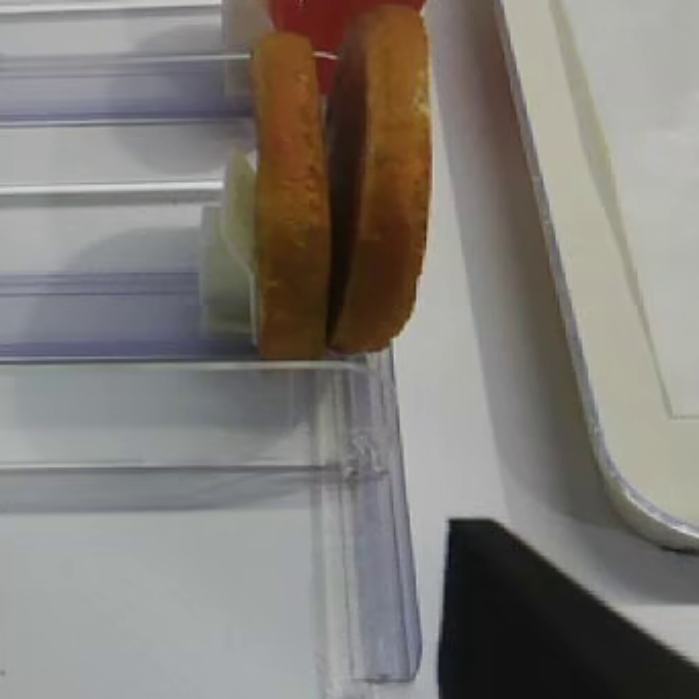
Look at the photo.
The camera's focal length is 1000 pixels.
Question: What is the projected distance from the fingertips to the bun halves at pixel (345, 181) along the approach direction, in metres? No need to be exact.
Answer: about 0.17 metres

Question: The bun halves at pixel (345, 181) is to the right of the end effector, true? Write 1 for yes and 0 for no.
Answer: 1

